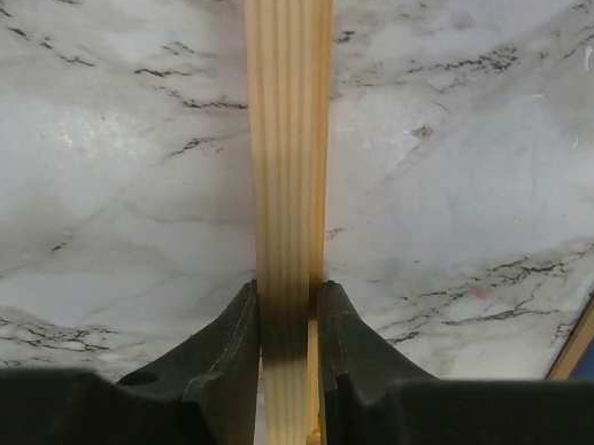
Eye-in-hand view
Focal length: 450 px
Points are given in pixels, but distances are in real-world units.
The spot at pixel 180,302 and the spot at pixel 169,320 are 9 mm apart.
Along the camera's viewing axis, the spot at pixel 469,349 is 177 mm out.
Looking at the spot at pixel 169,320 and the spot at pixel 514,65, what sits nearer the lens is the spot at pixel 514,65.
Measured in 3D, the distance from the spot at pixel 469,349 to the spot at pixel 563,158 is 82 mm.
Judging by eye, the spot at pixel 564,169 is 142 mm from the camera.
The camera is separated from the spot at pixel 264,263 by 124 mm.
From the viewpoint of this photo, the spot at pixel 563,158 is 141 mm away.
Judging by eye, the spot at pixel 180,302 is 152 mm from the camera.
